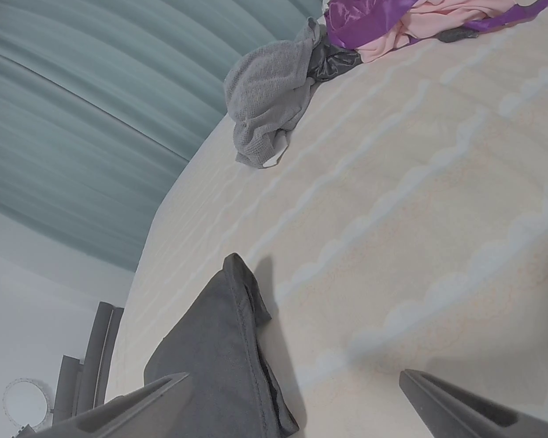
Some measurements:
In this picture, how far from the camera is the spot at pixel 469,223 in millimetres? A rough figure will do.
105 mm
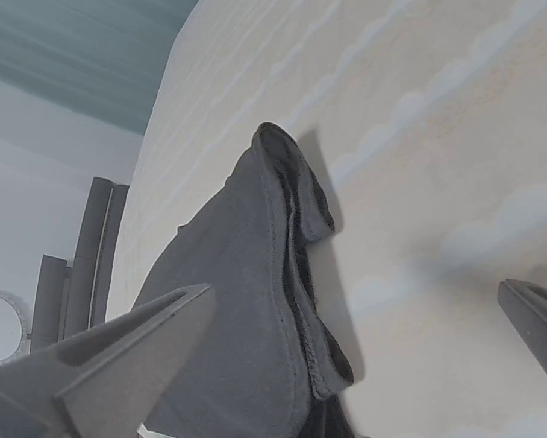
In this picture, how far from the camera is the spot at pixel 114,128 in millimetres? A rough figure will do.
2459 mm
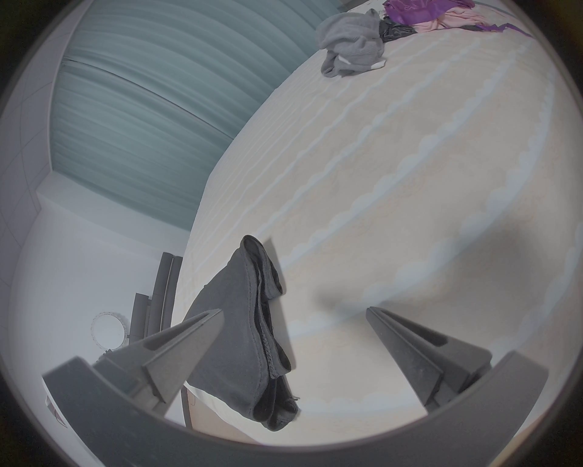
In this picture, how far from the camera is the spot at pixel 240,193 in millimetres? A rough figure will do.
389 mm
